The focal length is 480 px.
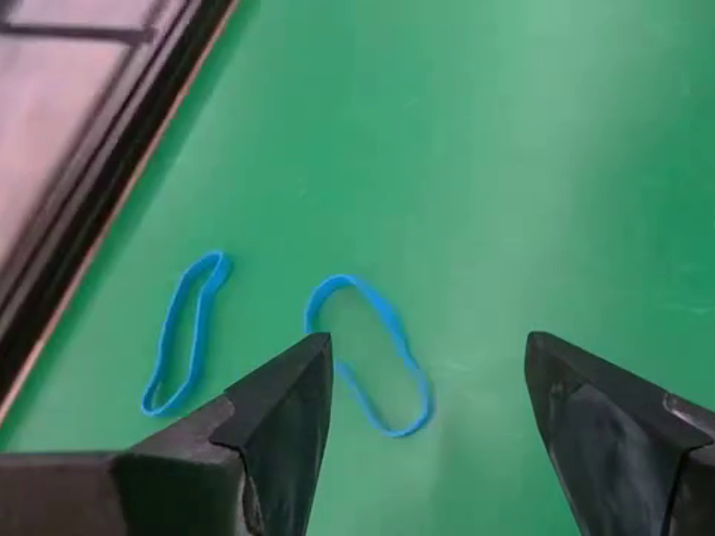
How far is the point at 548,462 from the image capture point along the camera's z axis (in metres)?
0.17

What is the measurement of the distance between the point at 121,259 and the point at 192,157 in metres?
0.07

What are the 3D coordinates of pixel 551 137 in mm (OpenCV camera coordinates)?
(91, -61, 220)

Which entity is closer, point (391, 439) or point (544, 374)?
point (544, 374)

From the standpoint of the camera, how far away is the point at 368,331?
0.690 feet

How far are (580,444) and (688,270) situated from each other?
137 mm

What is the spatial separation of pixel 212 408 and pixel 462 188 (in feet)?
0.58

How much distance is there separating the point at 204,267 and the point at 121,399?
7.4 cm

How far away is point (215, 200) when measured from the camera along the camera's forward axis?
267 mm

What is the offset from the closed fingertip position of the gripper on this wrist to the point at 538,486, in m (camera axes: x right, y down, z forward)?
(0.048, 0.058, 0.058)

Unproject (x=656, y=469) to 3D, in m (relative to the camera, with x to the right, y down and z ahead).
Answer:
(0.039, 0.027, 0.060)

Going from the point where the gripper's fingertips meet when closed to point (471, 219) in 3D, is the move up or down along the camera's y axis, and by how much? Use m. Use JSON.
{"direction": "up", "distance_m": 0.042}

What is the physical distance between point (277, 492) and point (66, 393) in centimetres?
22.2

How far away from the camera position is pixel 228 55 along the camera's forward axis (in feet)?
1.03

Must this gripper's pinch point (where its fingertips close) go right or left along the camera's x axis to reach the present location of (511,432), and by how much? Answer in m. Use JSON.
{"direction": "right", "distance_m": 0.042}

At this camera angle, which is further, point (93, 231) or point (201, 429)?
point (93, 231)

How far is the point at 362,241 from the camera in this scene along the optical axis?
9.00 inches

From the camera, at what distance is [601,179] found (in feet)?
0.67

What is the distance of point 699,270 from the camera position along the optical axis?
0.18m

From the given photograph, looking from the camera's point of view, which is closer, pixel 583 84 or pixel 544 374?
pixel 544 374

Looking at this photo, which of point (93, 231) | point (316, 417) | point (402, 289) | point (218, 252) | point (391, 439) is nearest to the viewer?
point (316, 417)

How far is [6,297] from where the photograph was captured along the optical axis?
25.9 cm

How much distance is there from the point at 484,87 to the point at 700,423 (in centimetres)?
21.4

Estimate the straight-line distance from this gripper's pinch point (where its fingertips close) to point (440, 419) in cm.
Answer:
8.9

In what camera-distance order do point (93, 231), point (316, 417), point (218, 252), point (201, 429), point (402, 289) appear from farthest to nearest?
point (93, 231) → point (218, 252) → point (402, 289) → point (316, 417) → point (201, 429)

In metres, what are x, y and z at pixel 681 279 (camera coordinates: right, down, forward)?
(0.125, 0.004, 0.179)

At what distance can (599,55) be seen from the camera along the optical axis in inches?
8.99
